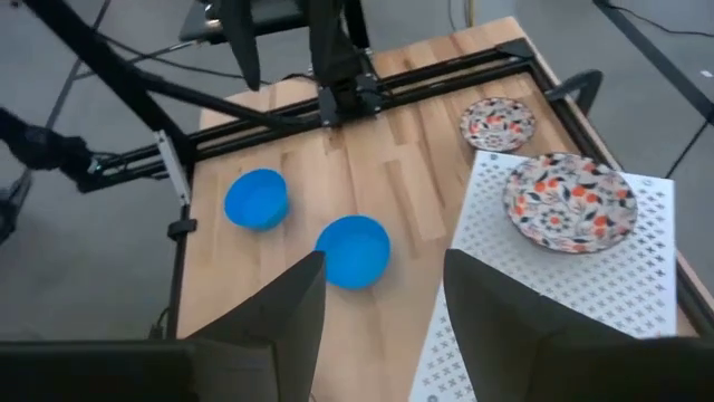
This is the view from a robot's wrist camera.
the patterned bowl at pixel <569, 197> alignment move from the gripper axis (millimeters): right by 222; down by 73
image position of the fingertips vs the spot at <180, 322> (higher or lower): higher
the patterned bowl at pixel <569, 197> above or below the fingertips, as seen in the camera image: above
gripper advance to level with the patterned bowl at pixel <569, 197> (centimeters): 26.8
